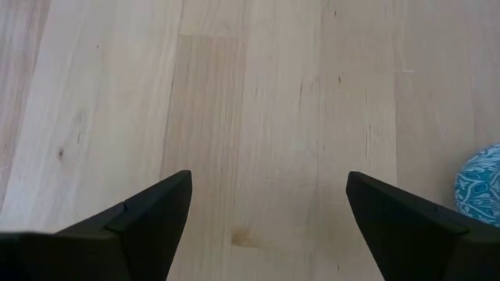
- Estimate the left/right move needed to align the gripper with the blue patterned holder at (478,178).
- Right by 0.107 meters
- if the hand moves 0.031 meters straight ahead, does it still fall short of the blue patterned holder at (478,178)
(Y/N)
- N
